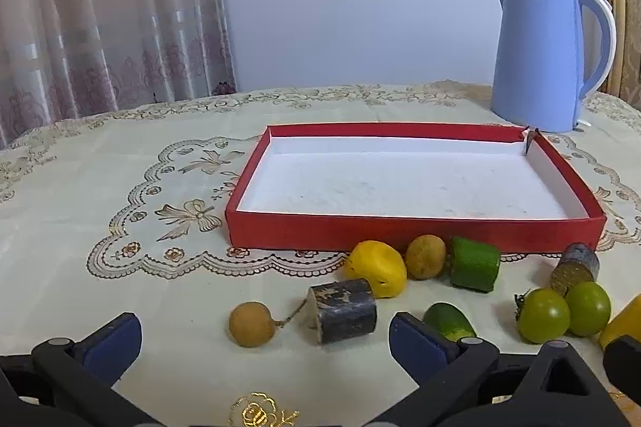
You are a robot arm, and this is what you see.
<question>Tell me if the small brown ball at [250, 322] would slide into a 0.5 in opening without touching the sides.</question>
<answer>No</answer>
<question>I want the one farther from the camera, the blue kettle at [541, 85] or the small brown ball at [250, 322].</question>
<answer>blue kettle</answer>
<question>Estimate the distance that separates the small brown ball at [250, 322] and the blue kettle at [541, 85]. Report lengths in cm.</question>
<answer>54</answer>
